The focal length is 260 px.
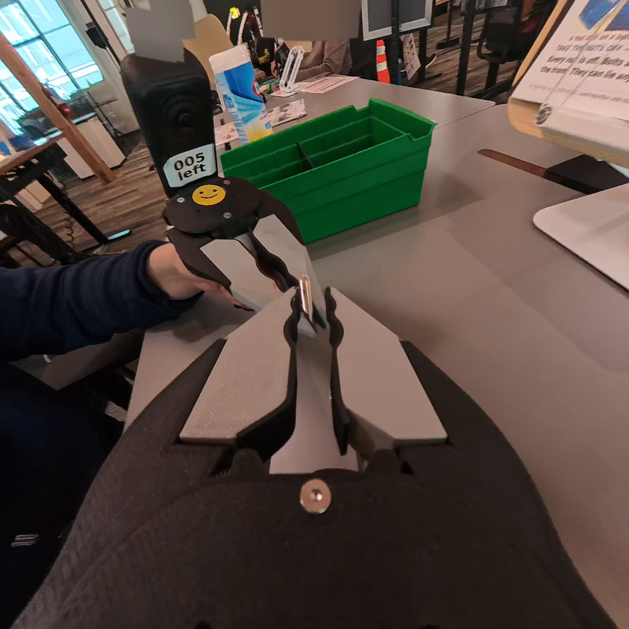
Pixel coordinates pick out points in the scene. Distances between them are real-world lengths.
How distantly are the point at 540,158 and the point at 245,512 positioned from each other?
1.833 feet

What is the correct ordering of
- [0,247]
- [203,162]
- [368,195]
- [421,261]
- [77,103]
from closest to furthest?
[203,162], [421,261], [368,195], [0,247], [77,103]

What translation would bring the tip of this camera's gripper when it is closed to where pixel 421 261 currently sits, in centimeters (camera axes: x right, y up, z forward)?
(12.8, 4.9, 16.2)

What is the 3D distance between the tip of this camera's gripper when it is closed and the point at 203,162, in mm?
142

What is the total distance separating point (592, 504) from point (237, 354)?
0.22 meters

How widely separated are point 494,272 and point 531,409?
14.6 cm

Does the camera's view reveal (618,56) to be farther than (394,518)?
Yes

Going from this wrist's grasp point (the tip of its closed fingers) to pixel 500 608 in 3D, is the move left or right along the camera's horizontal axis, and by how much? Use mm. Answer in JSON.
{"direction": "right", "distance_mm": 27}

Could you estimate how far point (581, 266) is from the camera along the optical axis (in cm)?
25.6

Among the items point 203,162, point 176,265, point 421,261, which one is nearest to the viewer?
point 203,162

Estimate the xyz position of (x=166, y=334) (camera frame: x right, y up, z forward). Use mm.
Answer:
(-194, -26, 345)

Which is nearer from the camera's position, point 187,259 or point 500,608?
point 500,608

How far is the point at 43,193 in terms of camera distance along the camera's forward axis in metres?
4.01

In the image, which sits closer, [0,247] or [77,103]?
[0,247]

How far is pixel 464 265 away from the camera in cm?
29.4

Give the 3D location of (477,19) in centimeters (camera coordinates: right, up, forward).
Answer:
(263.8, 477.5, 427.1)

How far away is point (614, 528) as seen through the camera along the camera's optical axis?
0.476ft

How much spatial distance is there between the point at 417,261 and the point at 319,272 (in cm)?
12.1

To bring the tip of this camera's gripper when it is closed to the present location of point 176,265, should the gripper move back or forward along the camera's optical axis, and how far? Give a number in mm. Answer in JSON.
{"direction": "forward", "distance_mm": 115}

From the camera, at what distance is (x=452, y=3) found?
389.3 centimetres

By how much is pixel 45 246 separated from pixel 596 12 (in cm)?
263.2

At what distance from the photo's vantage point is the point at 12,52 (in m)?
3.12

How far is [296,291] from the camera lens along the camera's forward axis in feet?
0.41

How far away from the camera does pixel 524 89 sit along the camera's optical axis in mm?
241

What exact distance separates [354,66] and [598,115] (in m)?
2.17

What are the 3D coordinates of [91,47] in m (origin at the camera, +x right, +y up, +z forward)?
(-3.652, 4.382, 4.323)

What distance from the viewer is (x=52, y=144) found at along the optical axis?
1923mm
